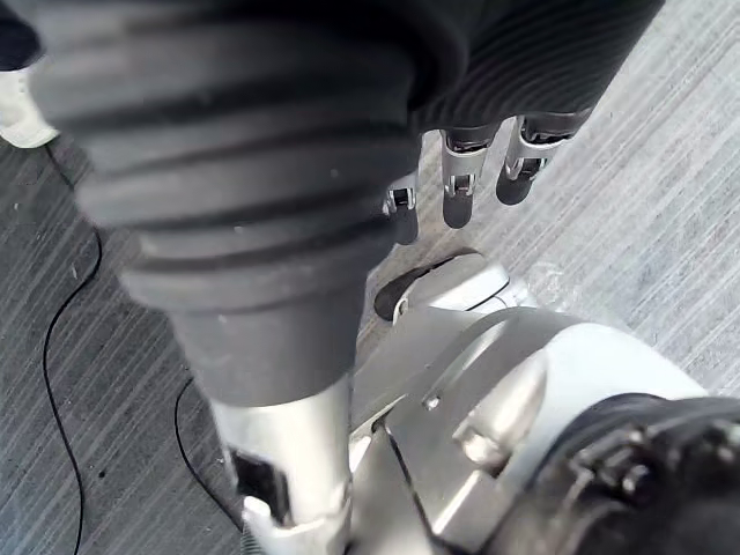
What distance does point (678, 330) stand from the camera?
591 millimetres

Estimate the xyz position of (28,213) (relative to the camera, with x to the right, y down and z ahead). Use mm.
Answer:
(-597, -142, 615)

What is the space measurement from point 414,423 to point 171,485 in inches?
27.48

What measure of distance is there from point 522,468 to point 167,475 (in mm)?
739

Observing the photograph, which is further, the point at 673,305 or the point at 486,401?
the point at 673,305

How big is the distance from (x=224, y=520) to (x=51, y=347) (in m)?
0.450

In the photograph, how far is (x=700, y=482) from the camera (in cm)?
6.5

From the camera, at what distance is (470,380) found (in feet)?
0.403

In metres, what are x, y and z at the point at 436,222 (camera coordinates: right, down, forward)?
(0.126, -0.118, 0.587)

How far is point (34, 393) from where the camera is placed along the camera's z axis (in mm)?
649

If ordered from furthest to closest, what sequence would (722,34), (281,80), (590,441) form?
(722,34) → (590,441) → (281,80)

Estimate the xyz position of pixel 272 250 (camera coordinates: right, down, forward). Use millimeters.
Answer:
(-12, -6, 47)

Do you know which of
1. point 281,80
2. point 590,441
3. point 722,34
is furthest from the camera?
point 722,34

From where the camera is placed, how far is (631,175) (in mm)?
561

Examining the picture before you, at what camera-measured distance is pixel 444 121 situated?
9.2 cm

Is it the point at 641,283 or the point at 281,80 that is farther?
the point at 641,283

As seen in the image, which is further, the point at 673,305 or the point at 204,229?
the point at 673,305

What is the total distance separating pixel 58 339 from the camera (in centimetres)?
63.0

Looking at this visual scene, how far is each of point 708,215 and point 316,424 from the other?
780 millimetres

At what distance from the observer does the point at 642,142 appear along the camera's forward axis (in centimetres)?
55.4

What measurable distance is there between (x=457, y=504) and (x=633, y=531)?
0.128ft

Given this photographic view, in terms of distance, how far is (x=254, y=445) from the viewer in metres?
0.061

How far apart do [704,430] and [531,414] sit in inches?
1.47
